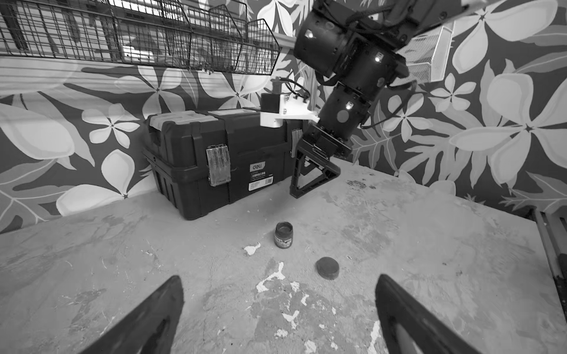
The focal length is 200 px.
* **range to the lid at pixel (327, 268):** 31 cm.
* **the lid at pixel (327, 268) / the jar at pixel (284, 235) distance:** 9 cm.
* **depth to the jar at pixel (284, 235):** 35 cm.
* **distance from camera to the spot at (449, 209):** 51 cm.
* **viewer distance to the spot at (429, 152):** 65 cm.
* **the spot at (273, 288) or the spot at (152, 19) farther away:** The spot at (152, 19).
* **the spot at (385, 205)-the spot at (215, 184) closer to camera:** The spot at (215, 184).
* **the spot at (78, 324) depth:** 23 cm.
